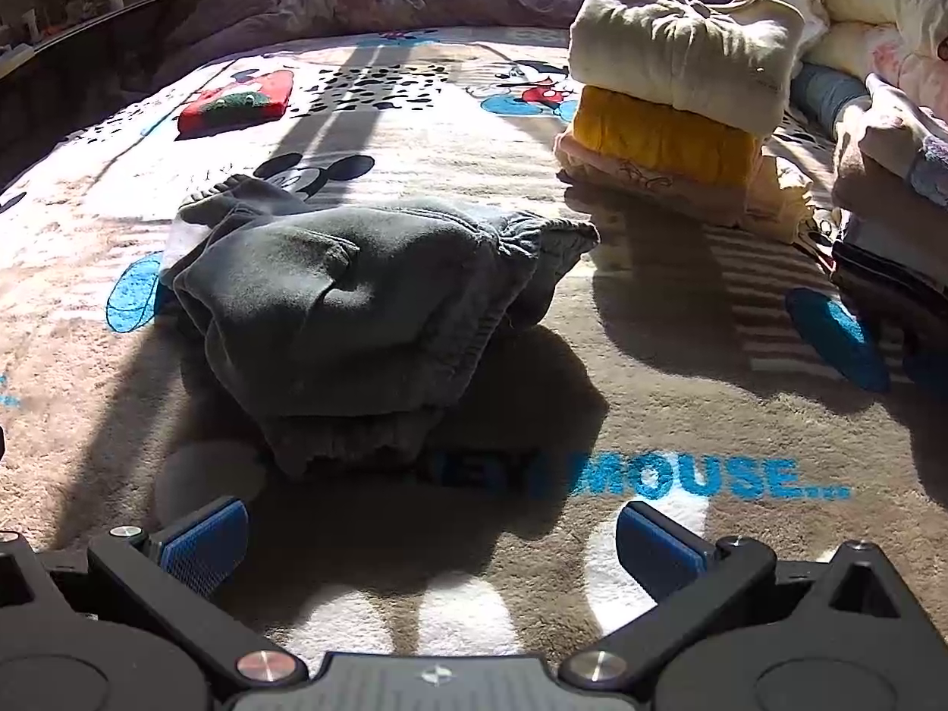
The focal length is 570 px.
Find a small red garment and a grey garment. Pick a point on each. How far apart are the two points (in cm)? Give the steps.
Small red garment: at (260, 97), depth ≈ 80.2 cm
Grey garment: at (345, 323), depth ≈ 30.2 cm
Offset in the image plane ≈ 46.8 cm
Depth offset = 80.2 − 30.2 = 50.0 cm
Distance = √(offset in the image plane² + depth offset²) = √(46.8² + 50.0²) = 68.5 cm
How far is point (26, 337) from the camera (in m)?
0.435
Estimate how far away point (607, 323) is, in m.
0.404
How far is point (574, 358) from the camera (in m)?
0.379
